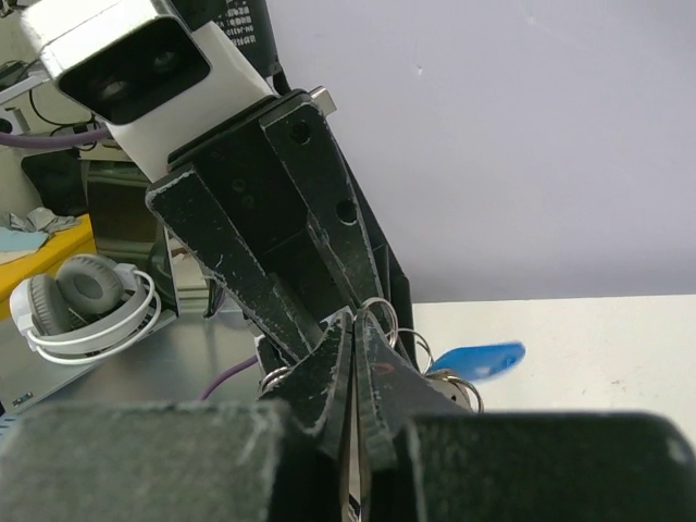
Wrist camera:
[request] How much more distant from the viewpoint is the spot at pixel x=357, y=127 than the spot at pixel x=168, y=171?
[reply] The spot at pixel x=357, y=127 is farther by 463 mm.
